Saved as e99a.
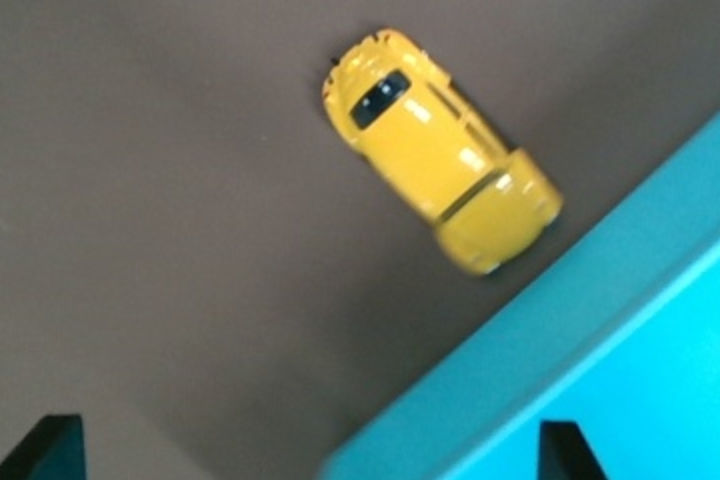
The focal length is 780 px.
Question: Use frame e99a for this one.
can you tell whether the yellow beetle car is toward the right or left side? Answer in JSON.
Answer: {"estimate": "right"}

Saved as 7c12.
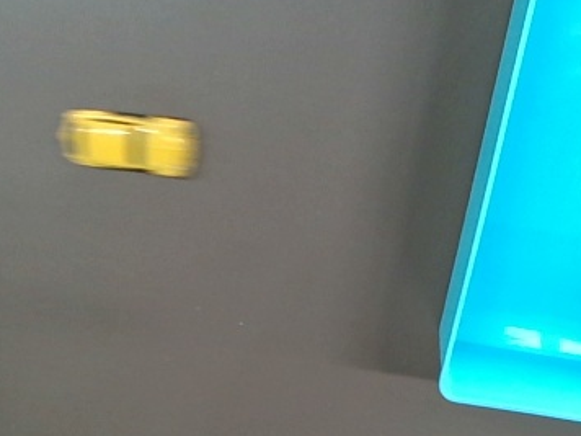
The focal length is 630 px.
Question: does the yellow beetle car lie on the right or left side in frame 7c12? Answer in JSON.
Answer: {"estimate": "left"}

